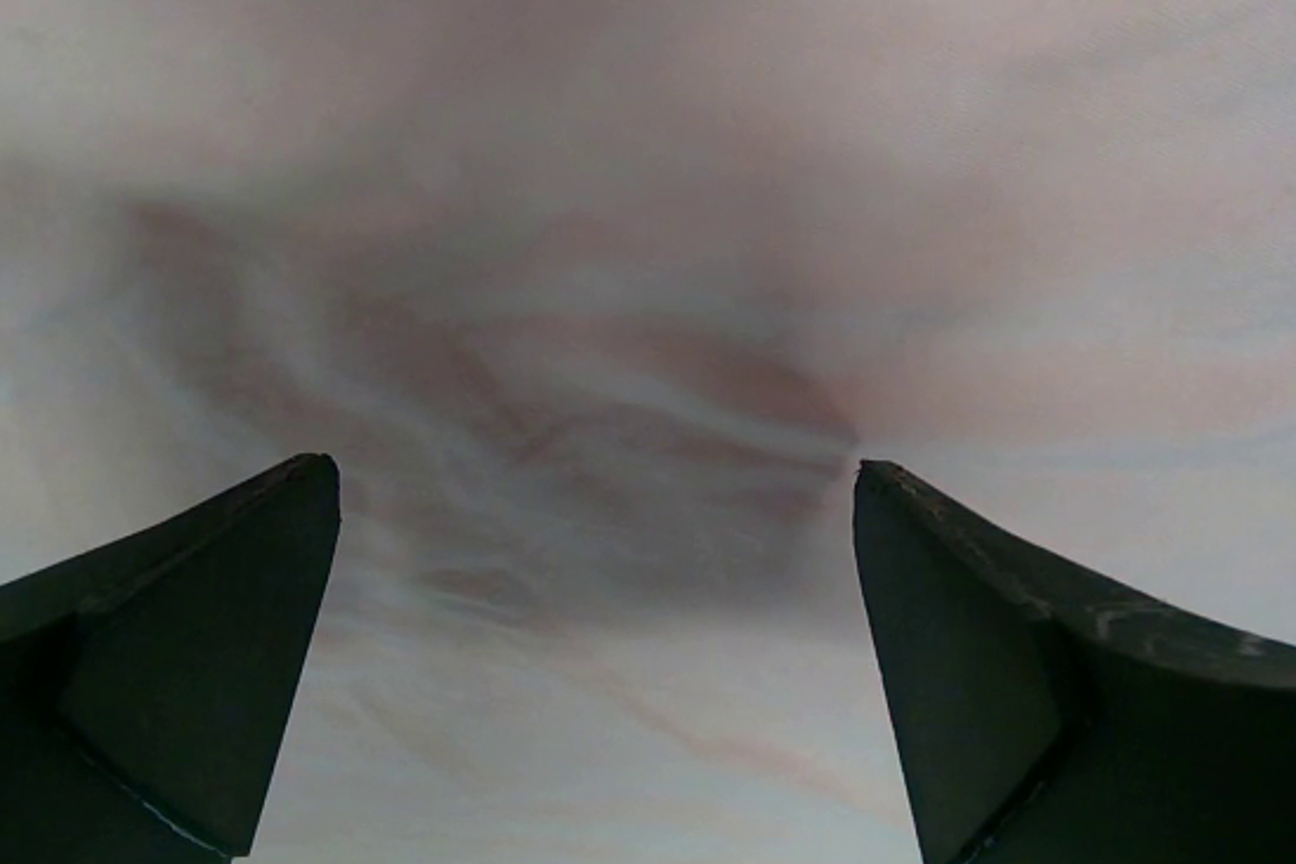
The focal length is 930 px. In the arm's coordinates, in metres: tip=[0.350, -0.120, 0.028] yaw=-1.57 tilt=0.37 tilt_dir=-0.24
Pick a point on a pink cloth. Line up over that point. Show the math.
Pink cloth: at (603, 171)
Where the gripper would land: (586, 433)
Error right in the image ≈ 0.003 m
Error up in the image ≈ 0.047 m
Image right, in the arm's axes = (cos(yaw), sin(yaw)) = (cos(-1.57), sin(-1.57)) = (0.001, -1.000)
Image up, in the arm's axes = (-sin(yaw), cos(yaw)) = (1.000, 0.001)
Move = error right * image right + error up * image up = 0.003 * (0.001, -1.000) + 0.047 * (1.000, 0.001) = (0.047, -0.003) m
Target = tip + move = (0.350, -0.120) + (0.047, -0.003) = (0.397, -0.123) m
Length of the move = sqrt(0.047^2 + (-0.003)^2) = 0.047 m
Lined up to begin with (within 0.02 m)? 0.047 >= 0.02, so no
